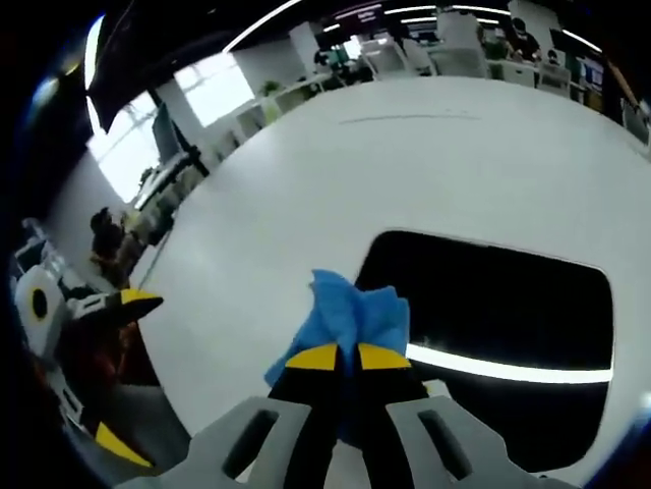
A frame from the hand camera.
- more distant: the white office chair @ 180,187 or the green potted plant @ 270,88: The green potted plant
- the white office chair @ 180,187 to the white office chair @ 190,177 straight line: 3.3 inches
